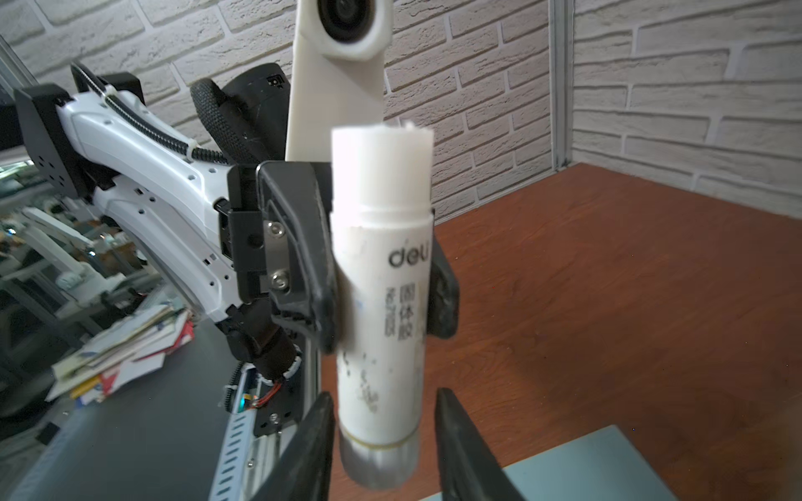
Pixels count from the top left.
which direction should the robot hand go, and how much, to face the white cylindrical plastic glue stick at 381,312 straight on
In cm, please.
0.0 to the right, 4.7 up
